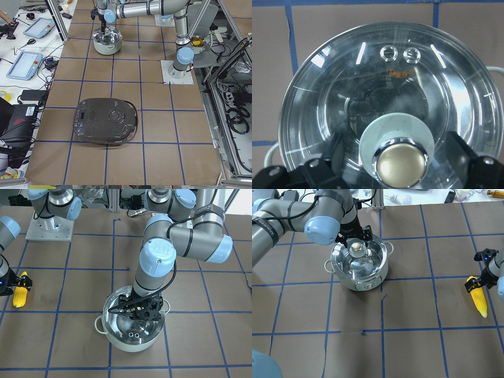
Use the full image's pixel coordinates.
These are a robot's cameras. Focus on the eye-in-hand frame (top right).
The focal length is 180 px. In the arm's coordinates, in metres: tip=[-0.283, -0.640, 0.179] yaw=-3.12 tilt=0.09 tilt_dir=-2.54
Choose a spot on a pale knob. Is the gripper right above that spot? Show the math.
Pale knob: pixel (399, 160)
Going straight down, the gripper lands at: (394, 138)
Error right in the image ≈ 0.002 m
Error up in the image ≈ -0.008 m
Image right, in the arm's axes = (cos(yaw), sin(yaw)) = (cos(-3.12), sin(-3.12)) = (-1.000, -0.022)
Image up, in the arm's axes = (-sin(yaw), cos(yaw)) = (0.022, -1.000)
Move = error right × image right + error up × image up = 0.002 × (-1.000, -0.022) + (-0.008) × (0.022, -1.000) = (-0.002, 0.008) m
Goal = tip + move = (-0.283, -0.640) + (-0.002, 0.008) = (-0.285, -0.632) m
Length of the move = √((-0.002)² + 0.008²) = 0.008 m
Lined up (within 0.02 m)? 0.008 < 0.02, so yes
